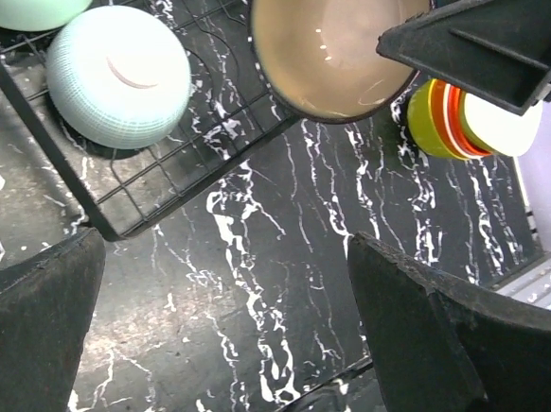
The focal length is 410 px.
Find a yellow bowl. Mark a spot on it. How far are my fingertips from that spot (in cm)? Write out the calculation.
Where the fingertips would meet: pixel (224, 238), depth ≈ 14.9 cm
Yellow bowl: pixel (420, 119), depth ≈ 48.9 cm
Forward = object depth − fingertip depth = 48.9 − 14.9 = 34.0 cm
Right of the fingertips ≈ 23.0 cm
Down from the fingertips ≈ -10.1 cm
Total distance = √(forward² + right² + down²) = √(34.0² + 23.0² + (-10.1)²) = 42.3 cm
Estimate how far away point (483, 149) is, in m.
0.47
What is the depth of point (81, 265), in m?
0.13
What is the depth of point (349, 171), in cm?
47.0
